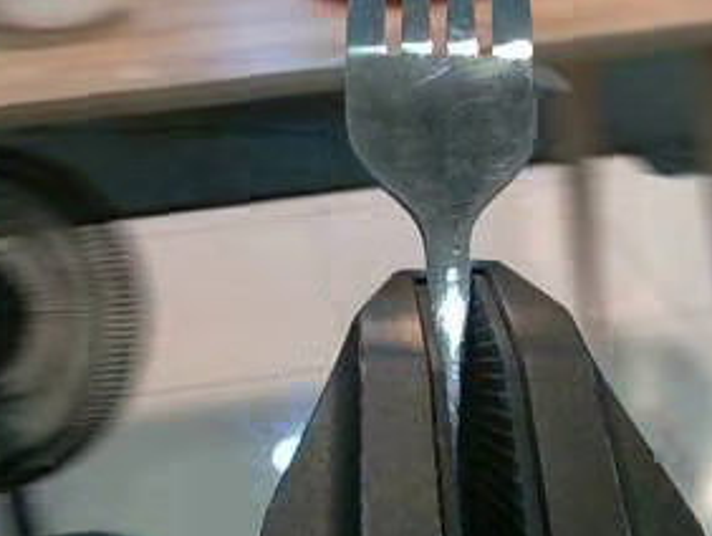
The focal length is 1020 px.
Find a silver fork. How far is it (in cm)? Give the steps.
Pixel: (440, 117)
Opposite edges: (347, 101), (534, 101)
Size in pixels = 534 - 347 = 187 px
Actual size: about 2.2 cm
Depth = focal length * actual size / size in pixels = 1020 * 2.2 / 187 = 12.0 cm
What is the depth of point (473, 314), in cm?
9.3
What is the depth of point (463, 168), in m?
0.12
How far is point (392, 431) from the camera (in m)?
0.08
